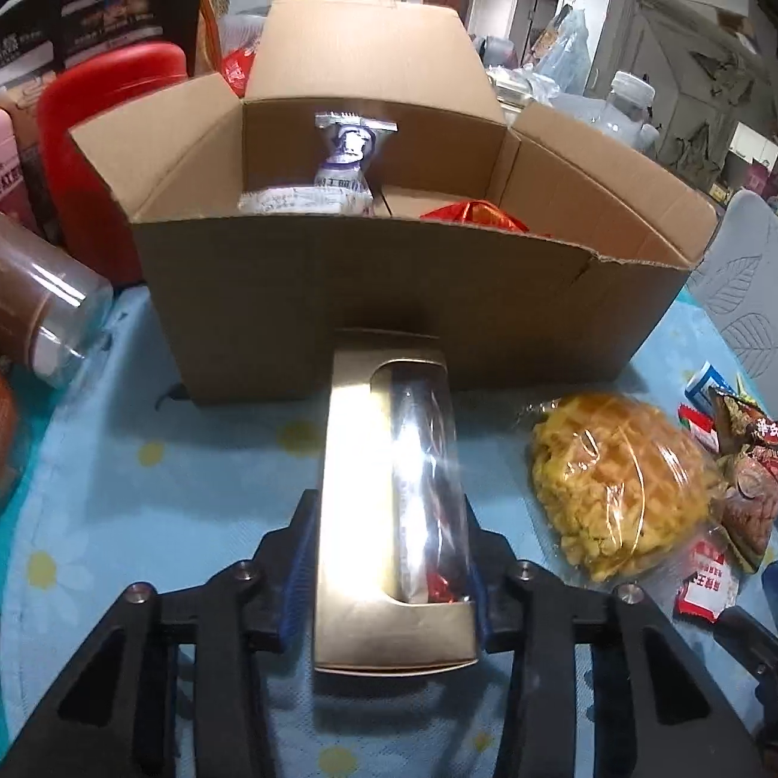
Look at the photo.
<question>Which object lies further away from the lens, the purple-and-silver packet or the open cardboard box near (382, 300)?
a: the purple-and-silver packet b: the open cardboard box</question>
<answer>a: the purple-and-silver packet</answer>
<question>I want to know how far the gold box near (382, 509) is from the camera.
a: 3 inches b: 2 inches</question>
<answer>a: 3 inches</answer>
<question>So how far away from us is the yellow waffle pack in this picture?
a: 5 inches b: 2 inches</question>
<answer>a: 5 inches</answer>
<question>Is the gold box near (382, 509) more than 2 inches in width?
a: No b: Yes</question>
<answer>a: No</answer>
